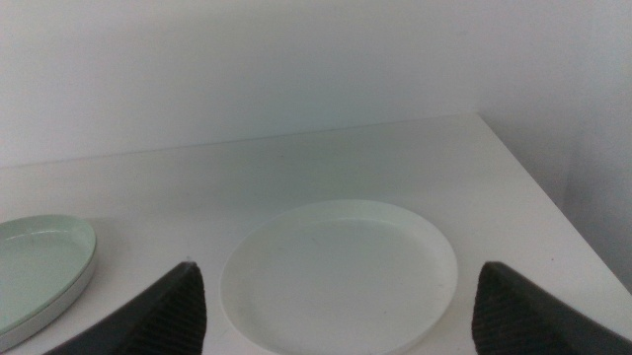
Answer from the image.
In the left-right direction, the white bowl at (342, 271) is displaced from the claw by 1.4 cm to the right.
The forward distance from the fingertips along the gripper's axis to the white bowl at (342, 271) is 22.0 cm.
Along the tool axis, the mint bowl at (40, 267) sits beyond the tool tip by 27.0 cm.
